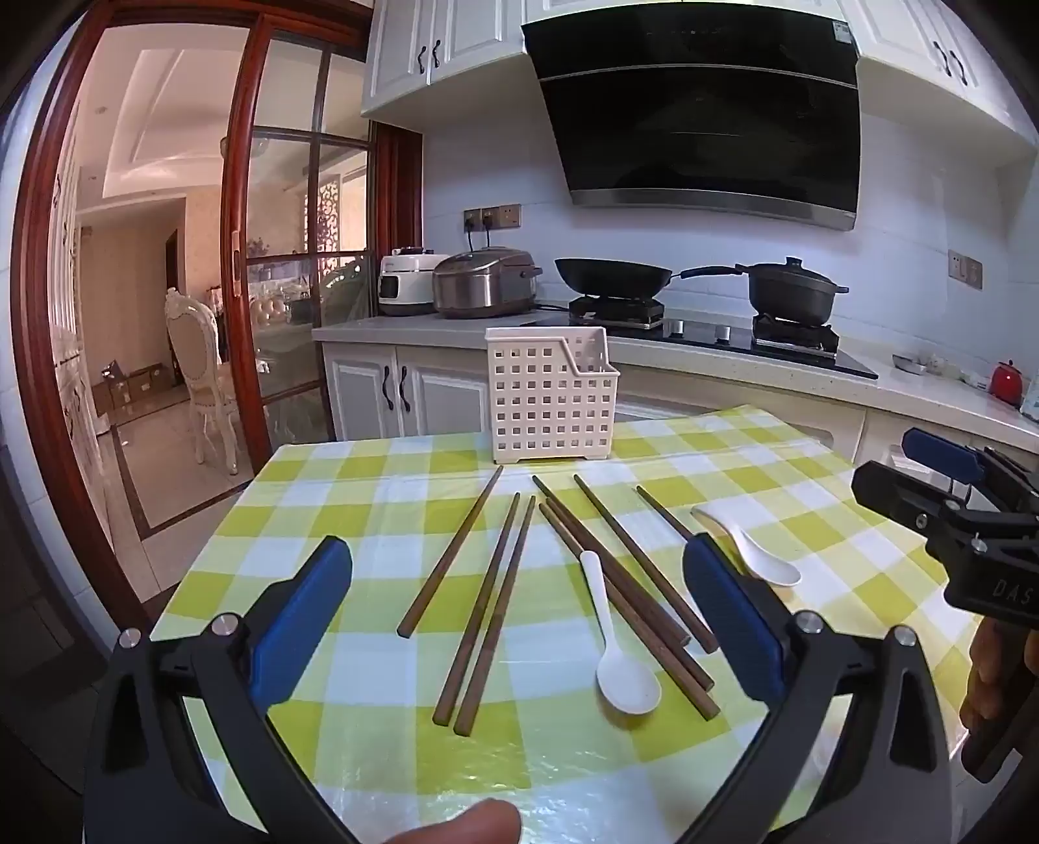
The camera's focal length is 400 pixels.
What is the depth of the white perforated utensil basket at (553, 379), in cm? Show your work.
Actual size ≈ 14.1 cm
Opposite edges: (490, 396), (616, 389)
Size in the image = √((616 - 490)² + (396 - 389)²) = 126 px
Depth = focal length × actual size / size in the image = 400 × 14.1 / 126 = 44.8 cm
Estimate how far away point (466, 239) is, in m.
1.474
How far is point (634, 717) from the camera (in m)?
0.171
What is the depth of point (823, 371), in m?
0.557
